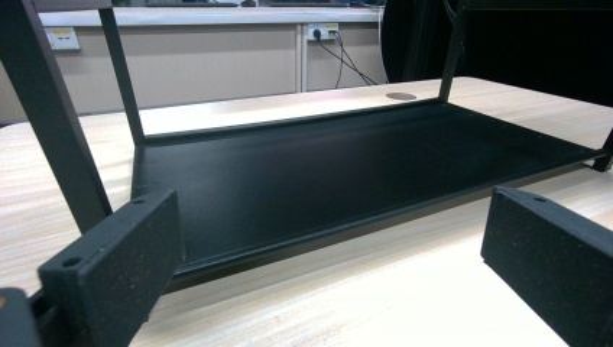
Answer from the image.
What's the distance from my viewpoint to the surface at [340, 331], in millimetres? ~170 millimetres
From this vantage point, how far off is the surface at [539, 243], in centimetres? ~8.0 centimetres
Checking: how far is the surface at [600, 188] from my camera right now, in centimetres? ~30.5 centimetres
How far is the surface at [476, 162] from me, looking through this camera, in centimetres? ~31.7 centimetres
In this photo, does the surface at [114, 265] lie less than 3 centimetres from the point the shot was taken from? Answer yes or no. no
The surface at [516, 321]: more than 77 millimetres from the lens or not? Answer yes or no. yes
